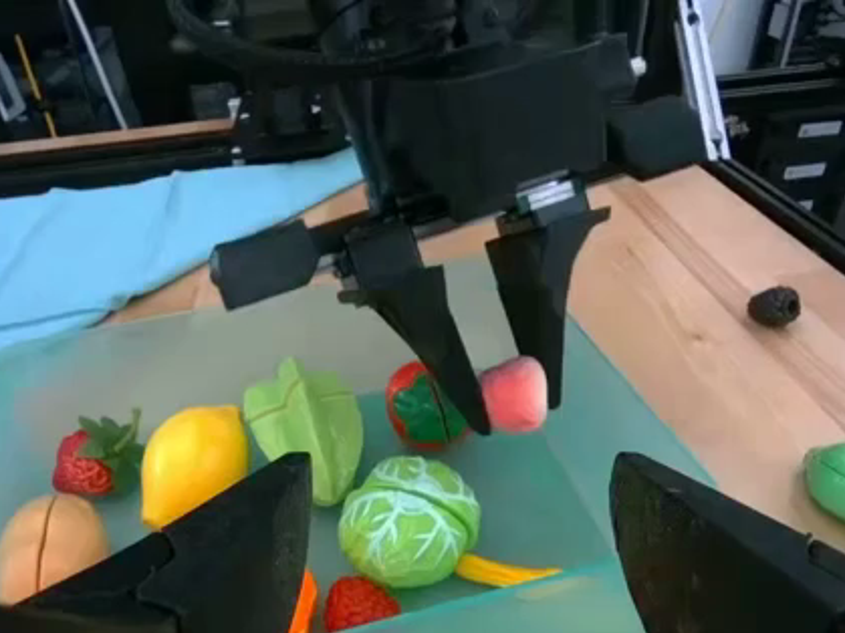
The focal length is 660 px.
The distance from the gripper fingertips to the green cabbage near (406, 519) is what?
5 in, roughly.

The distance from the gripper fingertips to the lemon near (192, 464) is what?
8 in, roughly.

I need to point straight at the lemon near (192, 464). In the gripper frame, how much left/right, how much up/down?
You'd move 4 in to the left and 3 in down.

